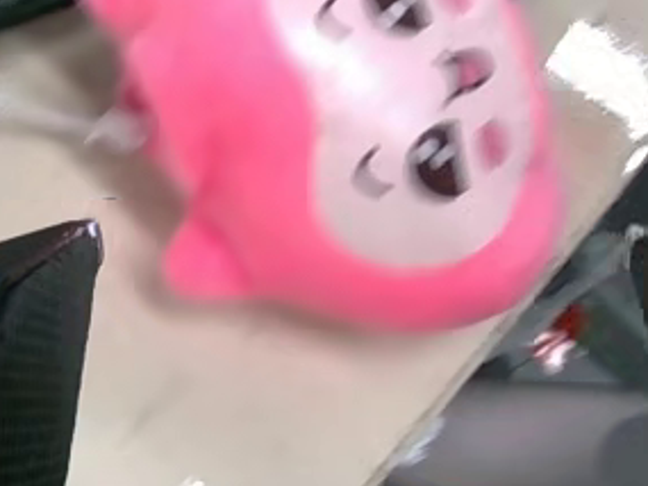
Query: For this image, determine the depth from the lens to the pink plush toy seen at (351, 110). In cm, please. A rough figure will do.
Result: Estimated at 16 cm.
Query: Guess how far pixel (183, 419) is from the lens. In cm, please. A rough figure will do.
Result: I'd estimate 17 cm.
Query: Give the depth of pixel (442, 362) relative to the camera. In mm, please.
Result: It's about 184 mm away.
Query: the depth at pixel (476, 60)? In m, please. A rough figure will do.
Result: It's roughly 0.17 m from the lens.
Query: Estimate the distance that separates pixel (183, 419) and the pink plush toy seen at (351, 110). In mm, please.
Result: roughly 65 mm
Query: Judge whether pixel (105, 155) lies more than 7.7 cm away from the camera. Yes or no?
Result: Yes
